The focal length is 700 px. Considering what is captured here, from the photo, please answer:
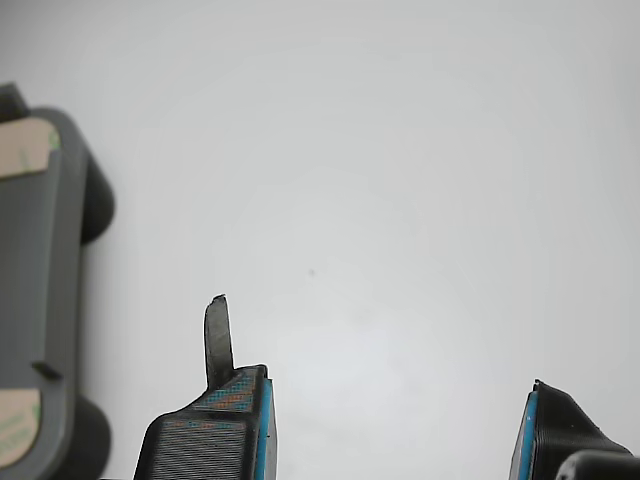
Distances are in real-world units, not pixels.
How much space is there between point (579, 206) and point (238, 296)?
0.164 metres

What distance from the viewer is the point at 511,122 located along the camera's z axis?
330 mm

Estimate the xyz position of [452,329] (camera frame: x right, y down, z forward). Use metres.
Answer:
(0.051, 0.031, 0.288)

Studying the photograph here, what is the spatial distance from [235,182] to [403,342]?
0.356 ft

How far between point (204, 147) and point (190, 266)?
6.3 cm

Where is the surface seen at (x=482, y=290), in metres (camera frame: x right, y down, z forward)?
(0.066, 0.015, 0.295)

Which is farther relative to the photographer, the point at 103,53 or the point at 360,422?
the point at 103,53

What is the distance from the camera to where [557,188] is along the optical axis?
31.4 cm

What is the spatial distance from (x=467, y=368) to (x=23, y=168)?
8.29 inches

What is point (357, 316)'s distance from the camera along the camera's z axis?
293mm

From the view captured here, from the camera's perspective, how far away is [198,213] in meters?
0.315

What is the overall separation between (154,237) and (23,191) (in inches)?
2.74

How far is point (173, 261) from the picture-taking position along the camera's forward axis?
30.6 centimetres

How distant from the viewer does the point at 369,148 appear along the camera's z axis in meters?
0.326

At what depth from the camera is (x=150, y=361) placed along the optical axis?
0.943ft

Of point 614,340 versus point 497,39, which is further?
point 497,39

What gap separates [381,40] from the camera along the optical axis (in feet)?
1.164

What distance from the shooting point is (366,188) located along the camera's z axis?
31.8 cm

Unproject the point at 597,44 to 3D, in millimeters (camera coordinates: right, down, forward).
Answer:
(154, -122, 352)

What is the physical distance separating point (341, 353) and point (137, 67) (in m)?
0.195
